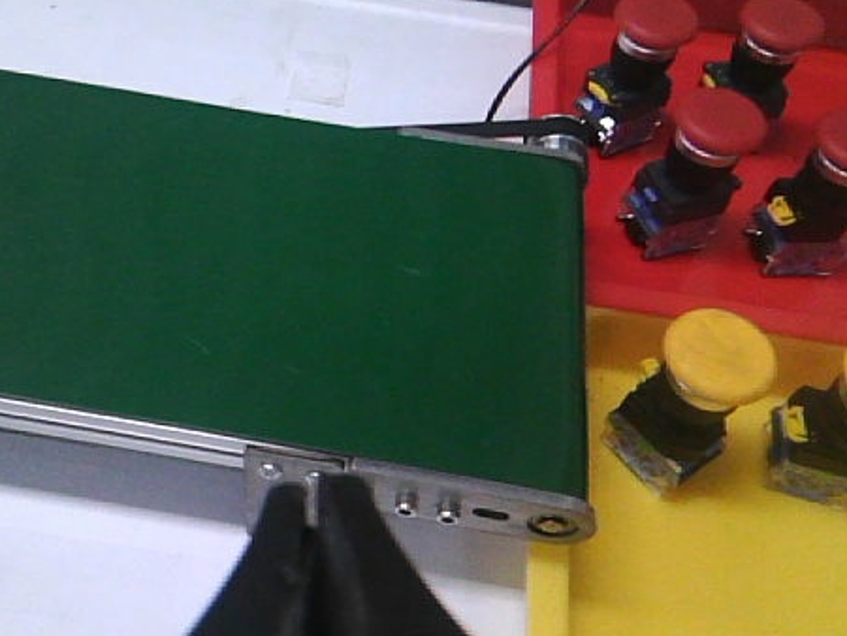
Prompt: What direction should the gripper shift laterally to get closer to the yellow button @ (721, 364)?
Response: right

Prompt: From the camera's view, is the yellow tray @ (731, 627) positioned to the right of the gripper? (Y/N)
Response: Y.

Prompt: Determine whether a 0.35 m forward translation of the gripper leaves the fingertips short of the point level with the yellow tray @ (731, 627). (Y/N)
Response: N.

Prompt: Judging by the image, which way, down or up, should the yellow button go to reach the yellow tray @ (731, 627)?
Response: down

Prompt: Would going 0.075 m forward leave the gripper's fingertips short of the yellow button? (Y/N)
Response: Y.

